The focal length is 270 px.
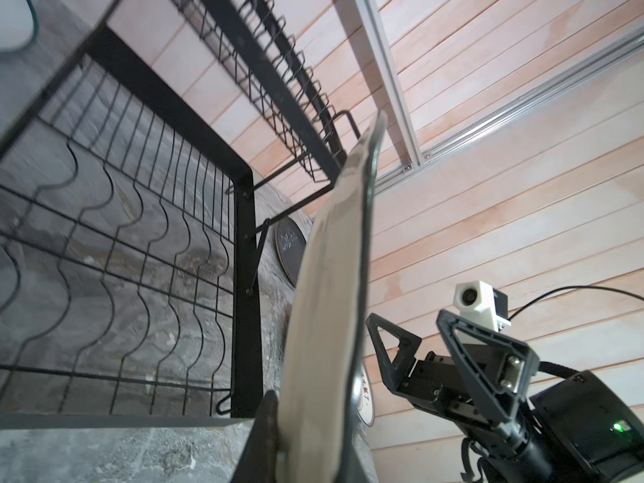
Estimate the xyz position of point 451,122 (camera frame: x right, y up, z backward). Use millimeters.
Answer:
(354, 309, -802)

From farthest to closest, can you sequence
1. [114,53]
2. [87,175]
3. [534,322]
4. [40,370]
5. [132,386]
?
[534,322], [114,53], [87,175], [132,386], [40,370]

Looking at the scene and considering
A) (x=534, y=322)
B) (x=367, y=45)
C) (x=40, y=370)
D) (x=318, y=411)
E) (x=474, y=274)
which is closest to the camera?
(x=318, y=411)

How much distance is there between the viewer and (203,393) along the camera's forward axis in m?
0.310

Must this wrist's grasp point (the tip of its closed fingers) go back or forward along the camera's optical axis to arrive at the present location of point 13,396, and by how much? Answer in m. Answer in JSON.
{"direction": "forward", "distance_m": 0.082}

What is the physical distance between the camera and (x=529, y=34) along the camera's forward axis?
665 millimetres

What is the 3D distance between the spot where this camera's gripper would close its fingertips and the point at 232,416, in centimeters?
27.6

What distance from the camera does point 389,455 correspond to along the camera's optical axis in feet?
2.218

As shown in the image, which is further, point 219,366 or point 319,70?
point 319,70

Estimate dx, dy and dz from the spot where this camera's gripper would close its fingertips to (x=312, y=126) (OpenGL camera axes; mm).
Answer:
(0, 150, -157)

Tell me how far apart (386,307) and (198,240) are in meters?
0.571

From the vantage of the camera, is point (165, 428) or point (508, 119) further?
point (508, 119)

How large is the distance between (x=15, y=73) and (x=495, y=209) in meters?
0.925

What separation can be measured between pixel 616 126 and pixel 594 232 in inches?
9.82

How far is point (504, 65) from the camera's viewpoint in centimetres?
70.9

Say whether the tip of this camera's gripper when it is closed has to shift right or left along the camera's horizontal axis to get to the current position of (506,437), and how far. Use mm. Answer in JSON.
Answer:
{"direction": "right", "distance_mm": 160}

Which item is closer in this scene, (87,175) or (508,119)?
(87,175)

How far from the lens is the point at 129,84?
1.223 ft

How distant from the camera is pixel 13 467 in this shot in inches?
6.36

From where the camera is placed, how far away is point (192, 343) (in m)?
0.325

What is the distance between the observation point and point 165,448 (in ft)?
0.821

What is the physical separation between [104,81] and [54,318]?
334 millimetres

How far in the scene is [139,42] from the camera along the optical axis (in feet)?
1.472

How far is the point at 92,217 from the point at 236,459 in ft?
1.027

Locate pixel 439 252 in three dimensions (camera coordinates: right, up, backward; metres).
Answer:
(0.318, -0.032, -0.782)

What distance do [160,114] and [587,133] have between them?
946 mm

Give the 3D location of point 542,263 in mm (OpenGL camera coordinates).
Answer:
(505, -49, -678)
